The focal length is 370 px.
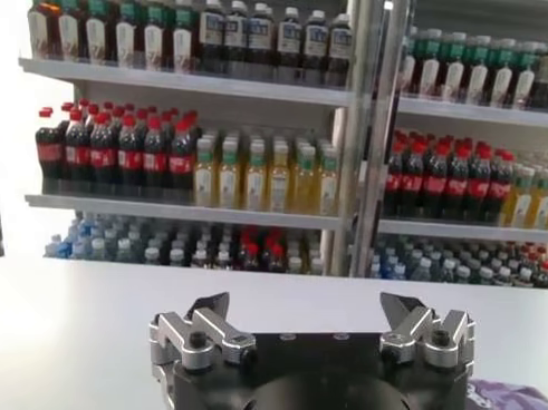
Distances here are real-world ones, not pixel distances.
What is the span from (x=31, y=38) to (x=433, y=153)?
116.2cm

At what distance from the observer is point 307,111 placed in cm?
137.2

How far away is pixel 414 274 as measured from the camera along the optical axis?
45.84 inches

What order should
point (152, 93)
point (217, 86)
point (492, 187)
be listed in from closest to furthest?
point (217, 86) → point (492, 187) → point (152, 93)

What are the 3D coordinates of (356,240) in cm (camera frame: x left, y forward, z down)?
(-22.9, 101.1, 9.7)

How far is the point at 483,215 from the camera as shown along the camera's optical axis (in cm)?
114.7

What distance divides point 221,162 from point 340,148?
1.200 ft

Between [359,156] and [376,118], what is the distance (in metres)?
0.108

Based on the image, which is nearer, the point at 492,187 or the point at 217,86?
the point at 217,86

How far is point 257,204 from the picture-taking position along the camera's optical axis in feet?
3.546

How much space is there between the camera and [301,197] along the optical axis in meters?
1.093

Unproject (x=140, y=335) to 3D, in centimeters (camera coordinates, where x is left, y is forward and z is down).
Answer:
(14.4, 39.7, 14.1)

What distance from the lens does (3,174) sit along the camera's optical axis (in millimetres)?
1654

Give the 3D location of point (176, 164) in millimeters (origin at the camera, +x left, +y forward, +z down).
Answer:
(271, 1041, -114)

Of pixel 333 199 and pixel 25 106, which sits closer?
pixel 333 199

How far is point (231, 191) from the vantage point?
1.065m

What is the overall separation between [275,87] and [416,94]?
16.61 inches

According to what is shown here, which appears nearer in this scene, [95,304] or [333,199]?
[95,304]

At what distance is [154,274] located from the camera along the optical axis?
20.63 inches

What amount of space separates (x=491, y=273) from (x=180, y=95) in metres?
1.220

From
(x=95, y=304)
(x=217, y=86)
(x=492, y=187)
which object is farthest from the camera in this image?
(x=492, y=187)

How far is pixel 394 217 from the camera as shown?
3.672 feet

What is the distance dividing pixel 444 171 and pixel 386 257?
0.350m
